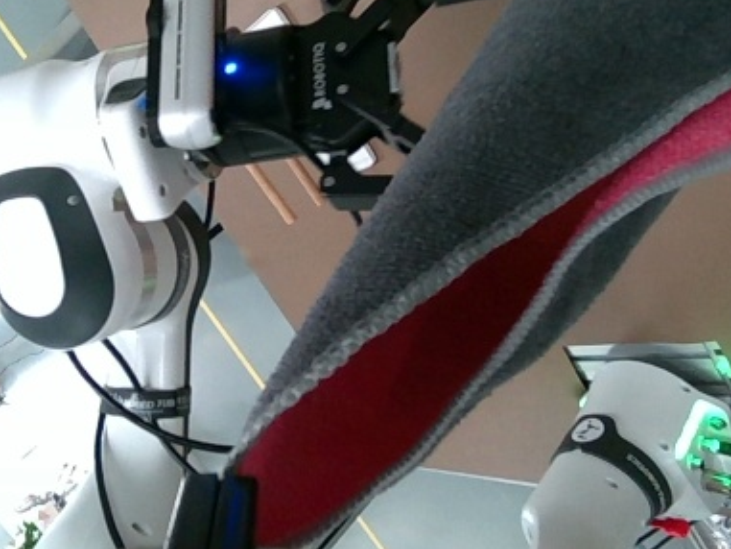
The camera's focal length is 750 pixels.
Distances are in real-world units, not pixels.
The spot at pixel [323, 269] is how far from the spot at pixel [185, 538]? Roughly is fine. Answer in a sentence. Measured point to point, the spot at pixel [185, 538] and the spot at pixel [323, 269] are 1137 millimetres apart.
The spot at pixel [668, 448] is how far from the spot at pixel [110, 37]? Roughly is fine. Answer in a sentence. Measured point to point, the spot at pixel [110, 37] and the spot at pixel [668, 448] are 1062 millimetres apart.
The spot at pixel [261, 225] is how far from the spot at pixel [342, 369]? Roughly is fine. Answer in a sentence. Measured point to point, the spot at pixel [342, 369] and the spot at pixel [261, 225] are 1139 millimetres apart.
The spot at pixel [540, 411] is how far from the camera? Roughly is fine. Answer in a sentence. The z-distance from the camera to the spot at pixel [540, 411] is 1132 millimetres.
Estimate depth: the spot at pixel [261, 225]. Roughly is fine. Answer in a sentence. The camera sees the spot at pixel [261, 225] at a depth of 1307 millimetres.
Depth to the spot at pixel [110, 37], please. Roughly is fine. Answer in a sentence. The image puts the spot at pixel [110, 37] at a depth of 1253 millimetres.
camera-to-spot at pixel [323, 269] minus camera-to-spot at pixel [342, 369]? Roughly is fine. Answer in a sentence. From the viewpoint, the spot at pixel [323, 269] is farther than the spot at pixel [342, 369] by approximately 1077 millimetres.
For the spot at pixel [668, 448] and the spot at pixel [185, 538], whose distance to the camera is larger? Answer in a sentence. Of the spot at pixel [668, 448] and the spot at pixel [185, 538], the more distant from the viewpoint is the spot at pixel [668, 448].
